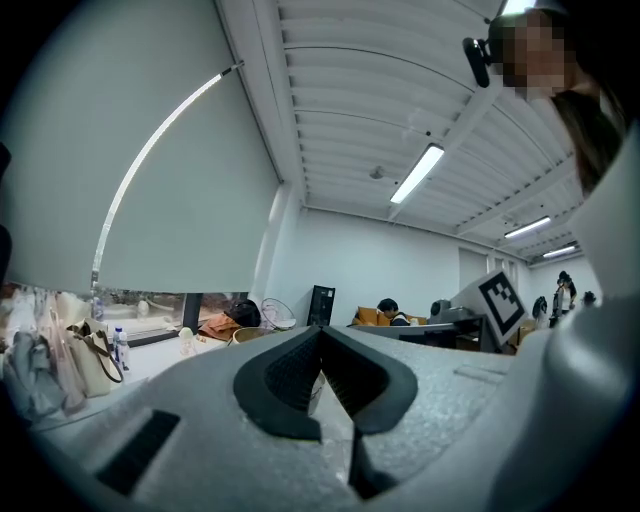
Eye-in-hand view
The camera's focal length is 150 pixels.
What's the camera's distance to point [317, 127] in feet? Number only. 5.4
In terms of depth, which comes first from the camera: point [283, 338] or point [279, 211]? point [283, 338]
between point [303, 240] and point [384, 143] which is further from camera point [303, 240]
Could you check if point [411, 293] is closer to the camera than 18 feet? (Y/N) Y
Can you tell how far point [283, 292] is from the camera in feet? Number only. 9.9
